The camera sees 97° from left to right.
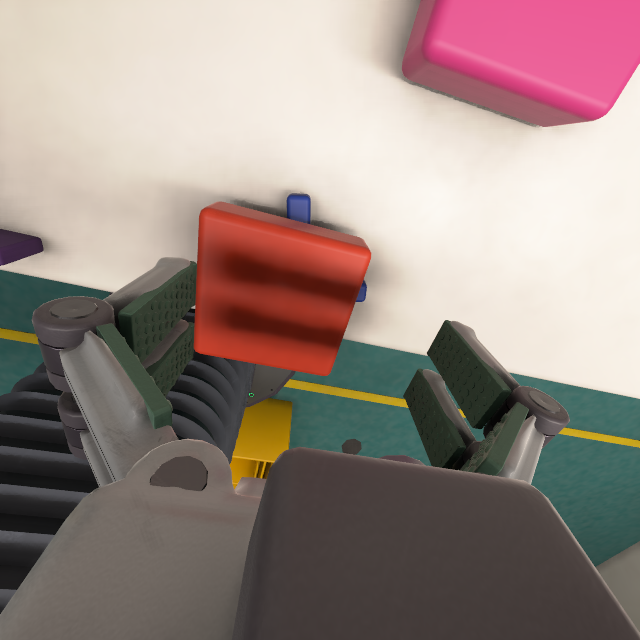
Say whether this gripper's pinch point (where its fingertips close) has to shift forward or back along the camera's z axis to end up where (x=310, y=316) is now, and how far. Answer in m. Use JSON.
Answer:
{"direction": "forward", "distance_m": 0.028}

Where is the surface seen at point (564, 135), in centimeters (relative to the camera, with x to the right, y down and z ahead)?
(13.8, -10.4, 15.9)

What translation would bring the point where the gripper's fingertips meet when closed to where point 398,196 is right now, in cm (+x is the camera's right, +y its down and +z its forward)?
(5.1, -8.5, 3.7)

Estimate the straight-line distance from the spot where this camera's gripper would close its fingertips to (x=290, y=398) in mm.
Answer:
1282

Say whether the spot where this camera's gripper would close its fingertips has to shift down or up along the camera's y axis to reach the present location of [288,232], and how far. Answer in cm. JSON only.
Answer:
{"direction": "up", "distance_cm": 5.3}

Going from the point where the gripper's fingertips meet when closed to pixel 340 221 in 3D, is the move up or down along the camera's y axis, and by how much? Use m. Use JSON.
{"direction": "up", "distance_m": 0.072}

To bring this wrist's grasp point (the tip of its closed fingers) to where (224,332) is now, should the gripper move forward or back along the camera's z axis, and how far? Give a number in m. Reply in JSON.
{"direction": "forward", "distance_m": 0.032}

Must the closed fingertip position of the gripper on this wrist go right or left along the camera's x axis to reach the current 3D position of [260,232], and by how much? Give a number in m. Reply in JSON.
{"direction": "left", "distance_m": 0.027}

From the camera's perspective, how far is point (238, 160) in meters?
0.161

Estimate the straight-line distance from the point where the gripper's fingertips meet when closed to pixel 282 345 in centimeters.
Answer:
4.3

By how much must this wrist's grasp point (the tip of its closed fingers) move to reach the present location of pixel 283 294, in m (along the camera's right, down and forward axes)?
(-0.018, -0.023, 0.020)

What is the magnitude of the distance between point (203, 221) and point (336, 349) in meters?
0.102

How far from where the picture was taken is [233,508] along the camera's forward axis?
4.1cm

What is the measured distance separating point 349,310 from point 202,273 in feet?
0.271

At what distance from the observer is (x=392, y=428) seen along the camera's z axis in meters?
1.480

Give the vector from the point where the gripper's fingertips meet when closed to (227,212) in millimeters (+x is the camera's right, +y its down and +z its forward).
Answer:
(-43, -61, 2)

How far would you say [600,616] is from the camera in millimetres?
22

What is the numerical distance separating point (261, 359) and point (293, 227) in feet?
0.273

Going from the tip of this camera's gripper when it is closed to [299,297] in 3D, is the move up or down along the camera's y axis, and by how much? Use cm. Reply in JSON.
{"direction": "up", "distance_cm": 2.1}

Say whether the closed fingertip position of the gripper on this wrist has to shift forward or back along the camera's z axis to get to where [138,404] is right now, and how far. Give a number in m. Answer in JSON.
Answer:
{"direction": "back", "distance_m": 0.081}
